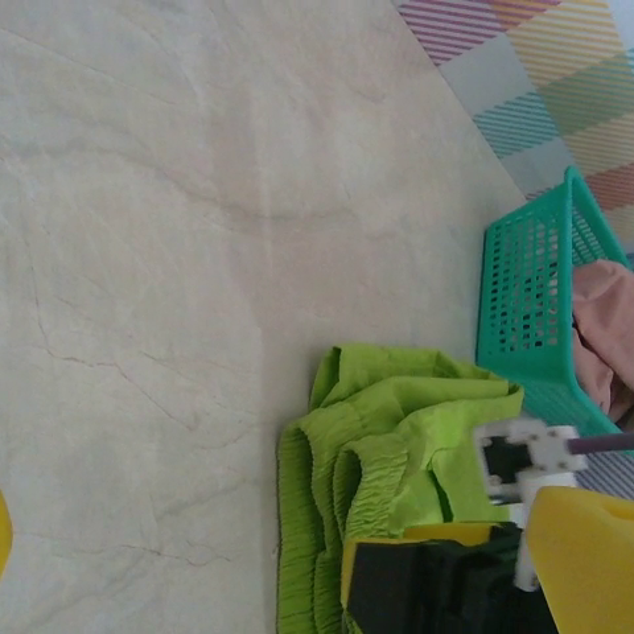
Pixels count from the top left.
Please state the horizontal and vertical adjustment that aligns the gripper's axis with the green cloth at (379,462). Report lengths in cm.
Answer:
right: 6.9 and down: 14.3
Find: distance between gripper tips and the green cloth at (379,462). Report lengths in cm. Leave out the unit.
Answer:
23.7
